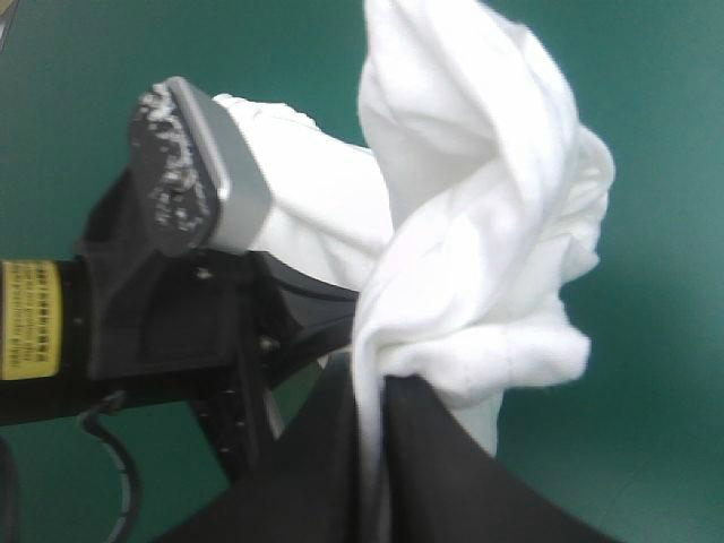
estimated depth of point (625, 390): 23.4 cm.
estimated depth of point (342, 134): 34.3 cm.
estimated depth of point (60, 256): 48.9 cm.
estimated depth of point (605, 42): 26.7 cm.
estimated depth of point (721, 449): 21.3 cm.
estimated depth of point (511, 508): 6.5 cm.
